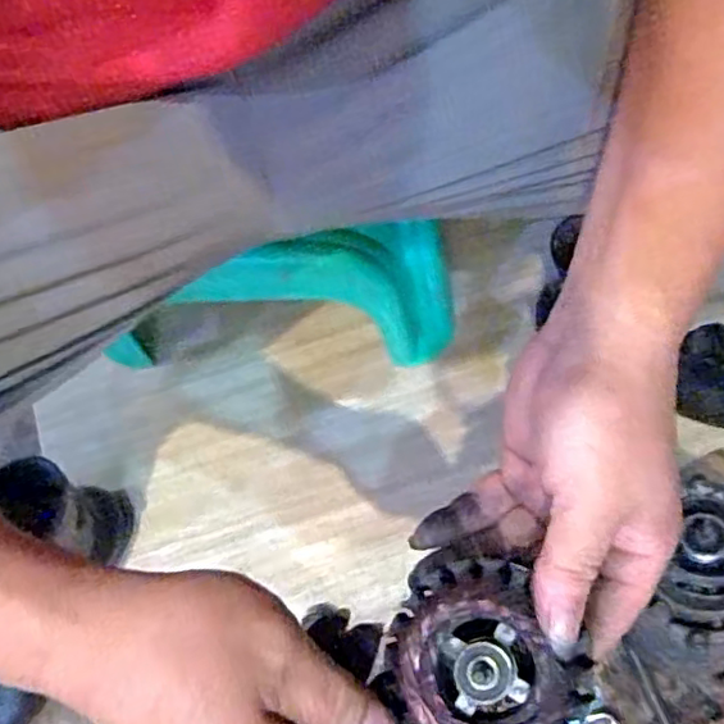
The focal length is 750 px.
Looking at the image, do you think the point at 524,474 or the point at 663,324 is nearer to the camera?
the point at 663,324

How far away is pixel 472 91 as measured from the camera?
0.367 meters

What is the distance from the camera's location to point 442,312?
2.398 feet

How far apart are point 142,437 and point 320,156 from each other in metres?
0.470

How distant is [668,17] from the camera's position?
28.4 centimetres

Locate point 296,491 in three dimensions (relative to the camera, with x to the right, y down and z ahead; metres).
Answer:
(-0.062, 0.127, 0.734)

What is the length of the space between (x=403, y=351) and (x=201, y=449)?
22.5 centimetres

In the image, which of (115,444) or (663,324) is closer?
(663,324)

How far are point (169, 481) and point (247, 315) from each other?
0.604ft

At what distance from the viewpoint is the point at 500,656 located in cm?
26.9

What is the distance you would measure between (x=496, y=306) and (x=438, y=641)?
52.9 centimetres

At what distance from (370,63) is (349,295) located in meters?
0.257

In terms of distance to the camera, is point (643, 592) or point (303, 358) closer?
point (643, 592)

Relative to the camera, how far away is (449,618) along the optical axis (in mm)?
287

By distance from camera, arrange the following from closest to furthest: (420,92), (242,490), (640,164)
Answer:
(640,164) → (420,92) → (242,490)

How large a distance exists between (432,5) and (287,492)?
49.1cm

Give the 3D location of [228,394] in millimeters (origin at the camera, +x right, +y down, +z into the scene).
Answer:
(-134, 33, 774)

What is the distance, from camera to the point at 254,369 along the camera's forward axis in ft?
2.552

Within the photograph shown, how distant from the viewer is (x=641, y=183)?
27.4 centimetres

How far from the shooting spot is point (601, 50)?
0.351 metres

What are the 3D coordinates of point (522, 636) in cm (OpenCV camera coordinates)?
(6.1, 10.4, 27.8)

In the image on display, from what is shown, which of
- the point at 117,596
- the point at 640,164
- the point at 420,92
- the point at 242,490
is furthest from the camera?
the point at 242,490

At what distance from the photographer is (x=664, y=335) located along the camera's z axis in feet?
0.878
